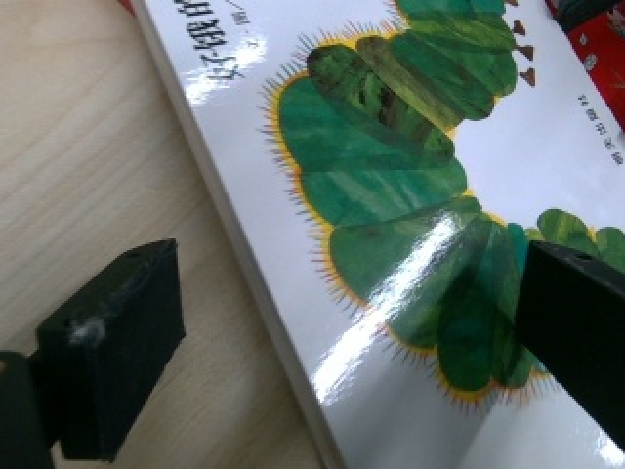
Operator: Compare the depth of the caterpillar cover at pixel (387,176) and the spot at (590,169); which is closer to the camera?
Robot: caterpillar cover at pixel (387,176)
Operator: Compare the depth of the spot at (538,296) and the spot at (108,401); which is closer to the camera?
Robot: spot at (108,401)
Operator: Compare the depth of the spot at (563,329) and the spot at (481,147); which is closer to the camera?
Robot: spot at (563,329)
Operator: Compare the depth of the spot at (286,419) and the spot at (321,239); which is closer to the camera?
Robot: spot at (321,239)
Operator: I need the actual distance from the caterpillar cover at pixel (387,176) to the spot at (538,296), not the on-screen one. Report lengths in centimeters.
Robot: 3.9
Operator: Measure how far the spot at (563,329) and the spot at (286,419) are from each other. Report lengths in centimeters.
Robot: 6.6
